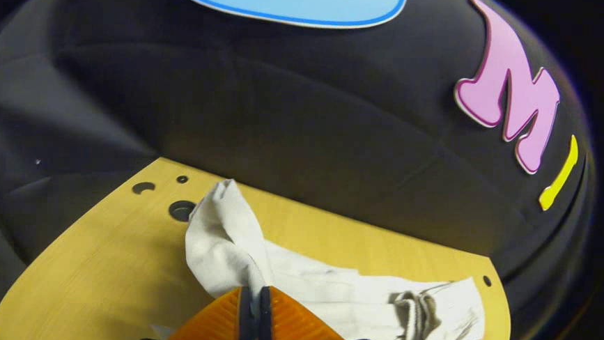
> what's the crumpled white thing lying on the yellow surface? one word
Cloth
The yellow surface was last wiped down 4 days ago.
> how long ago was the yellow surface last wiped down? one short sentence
It was last wiped down 4 days ago.
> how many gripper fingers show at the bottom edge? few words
Two fingers
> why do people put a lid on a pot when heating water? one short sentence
A lid traps the heat so the water boils faster.
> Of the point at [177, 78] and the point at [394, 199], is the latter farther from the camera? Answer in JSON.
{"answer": true}
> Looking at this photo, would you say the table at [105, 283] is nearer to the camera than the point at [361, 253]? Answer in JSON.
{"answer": true}
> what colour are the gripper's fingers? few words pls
Orange
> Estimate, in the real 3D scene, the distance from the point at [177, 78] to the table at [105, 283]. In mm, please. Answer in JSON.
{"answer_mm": 348}
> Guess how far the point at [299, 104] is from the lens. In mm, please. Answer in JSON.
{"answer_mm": 304}
